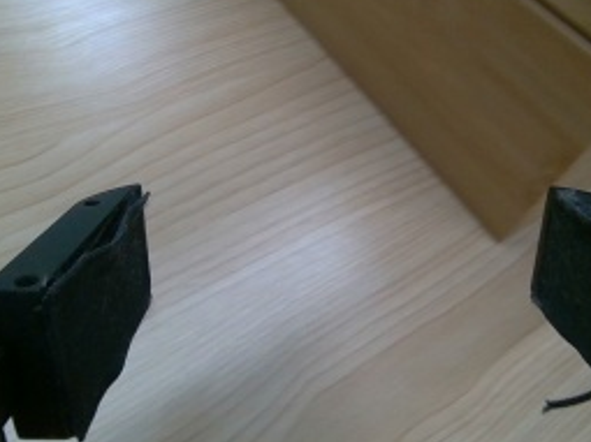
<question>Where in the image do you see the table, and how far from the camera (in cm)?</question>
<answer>(x=33, y=68), 19.7 cm</answer>
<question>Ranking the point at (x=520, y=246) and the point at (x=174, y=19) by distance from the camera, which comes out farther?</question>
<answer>point at (x=174, y=19)</answer>
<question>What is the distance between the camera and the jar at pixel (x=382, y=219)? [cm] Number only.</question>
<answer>not in frame</answer>
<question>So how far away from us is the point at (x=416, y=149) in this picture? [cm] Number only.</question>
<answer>19.8</answer>
